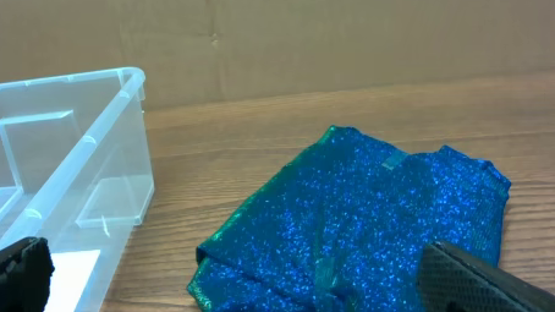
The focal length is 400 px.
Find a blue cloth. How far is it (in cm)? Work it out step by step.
Location: (308, 258)
Endpoints: (224, 224), (501, 239)
Size in the image = √((501 - 224)² + (239 - 224)²) = 277 px
Physical size ≈ 21.1 cm
Distance from the camera = focal length × physical size / size in the image = 400 × 21.1 / 277 = 30.5 cm
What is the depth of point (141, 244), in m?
0.375
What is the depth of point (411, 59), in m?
0.601
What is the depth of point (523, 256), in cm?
29.9
